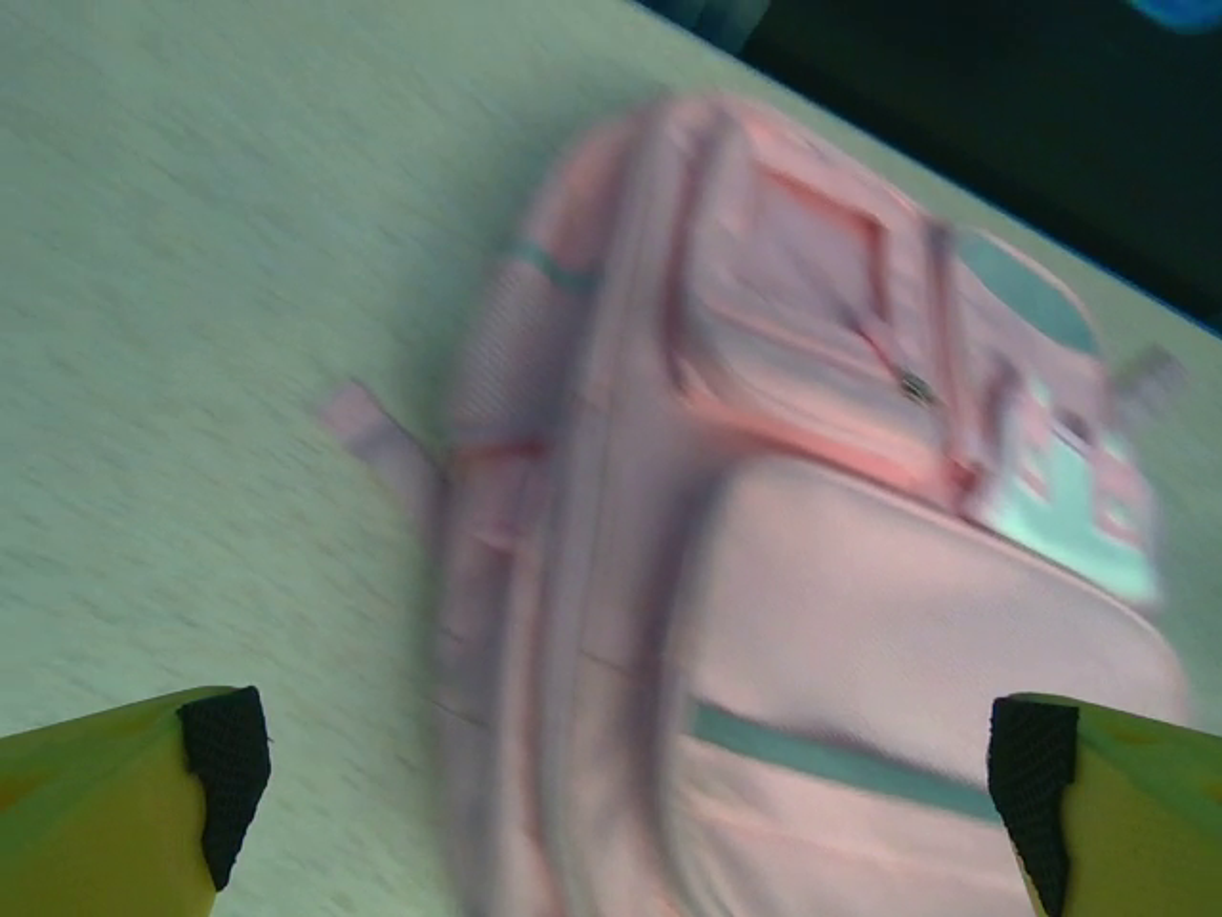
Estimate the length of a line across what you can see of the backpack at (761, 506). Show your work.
True size ≈ 33.5 cm
Edge pixels: (407, 506), (1154, 506)
Size in pixels = 1154 - 407 = 747 px
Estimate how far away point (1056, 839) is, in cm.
8.0
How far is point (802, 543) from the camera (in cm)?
23.8
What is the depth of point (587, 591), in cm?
23.2
